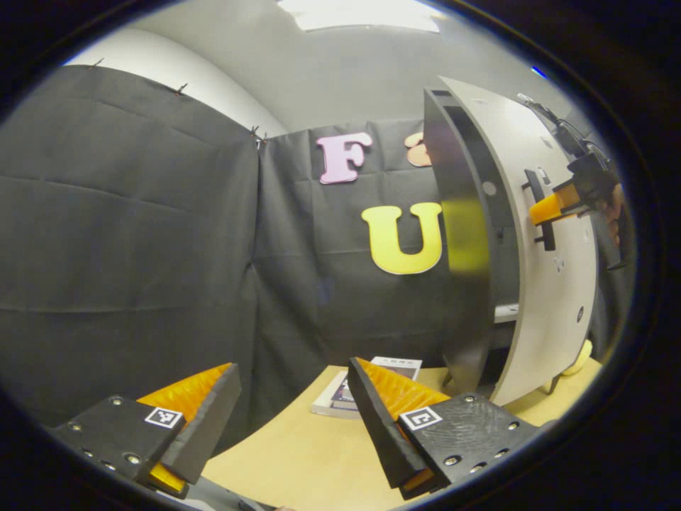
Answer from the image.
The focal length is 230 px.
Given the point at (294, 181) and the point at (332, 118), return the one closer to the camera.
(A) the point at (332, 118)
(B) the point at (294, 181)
(B) the point at (294, 181)
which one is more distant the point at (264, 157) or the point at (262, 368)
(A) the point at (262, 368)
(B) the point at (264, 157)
(B) the point at (264, 157)
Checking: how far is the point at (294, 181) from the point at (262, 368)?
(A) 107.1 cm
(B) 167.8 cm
(A) 107.1 cm
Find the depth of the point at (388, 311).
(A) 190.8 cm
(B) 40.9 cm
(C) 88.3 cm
(C) 88.3 cm
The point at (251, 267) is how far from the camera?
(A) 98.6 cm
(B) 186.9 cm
(A) 98.6 cm
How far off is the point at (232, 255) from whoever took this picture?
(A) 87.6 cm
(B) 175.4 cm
(A) 87.6 cm
